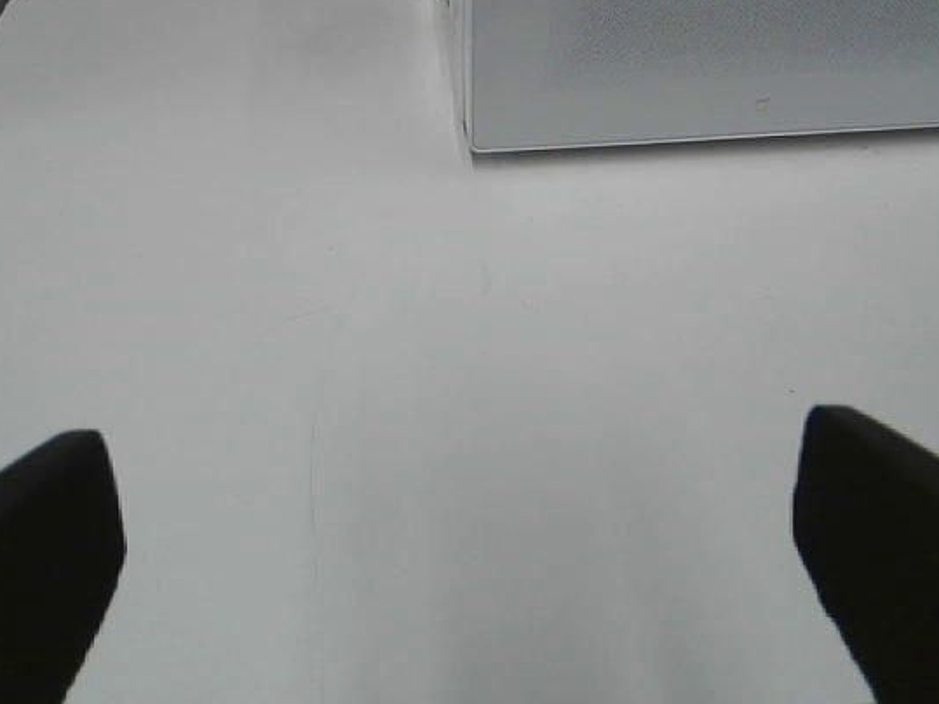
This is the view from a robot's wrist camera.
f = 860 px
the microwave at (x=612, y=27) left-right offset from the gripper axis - 88 mm to the right
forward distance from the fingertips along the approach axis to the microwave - 383 mm
